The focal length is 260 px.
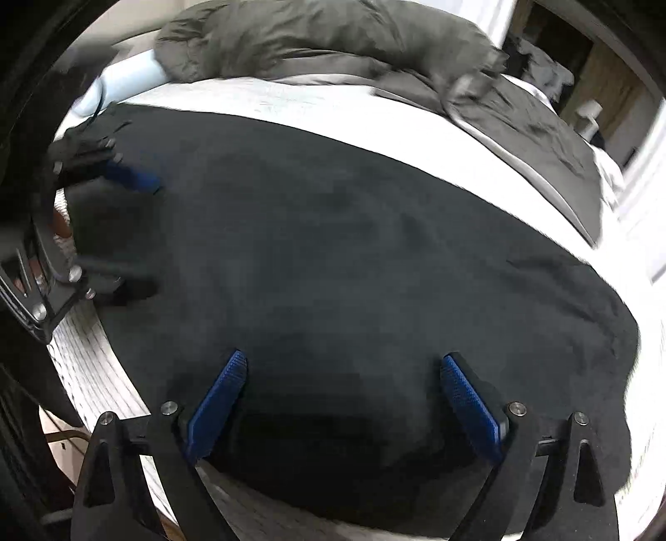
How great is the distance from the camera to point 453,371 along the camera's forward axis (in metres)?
0.101

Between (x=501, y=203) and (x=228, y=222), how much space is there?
1.113 ft

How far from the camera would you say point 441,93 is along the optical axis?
1.457 feet

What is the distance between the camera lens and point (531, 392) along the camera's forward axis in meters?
0.121

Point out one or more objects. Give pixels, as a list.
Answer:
- light blue pillow (125, 83)
- crumpled grey duvet (333, 42)

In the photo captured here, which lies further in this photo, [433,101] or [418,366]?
[433,101]

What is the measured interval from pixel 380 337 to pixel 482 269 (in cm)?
9.2

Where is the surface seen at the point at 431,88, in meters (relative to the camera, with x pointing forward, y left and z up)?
(0.451, -0.215, 0.468)

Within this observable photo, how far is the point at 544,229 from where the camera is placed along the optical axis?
0.300 metres

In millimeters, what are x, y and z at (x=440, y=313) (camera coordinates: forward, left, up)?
(144, -58, -17)

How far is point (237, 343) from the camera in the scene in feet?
0.418

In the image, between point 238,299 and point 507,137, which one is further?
point 507,137

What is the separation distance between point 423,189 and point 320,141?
0.385ft

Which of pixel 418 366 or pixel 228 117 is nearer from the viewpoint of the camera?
pixel 418 366

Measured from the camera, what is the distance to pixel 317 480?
0.303 feet

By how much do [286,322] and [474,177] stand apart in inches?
13.23

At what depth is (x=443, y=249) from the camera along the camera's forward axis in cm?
16.7

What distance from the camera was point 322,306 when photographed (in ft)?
0.467
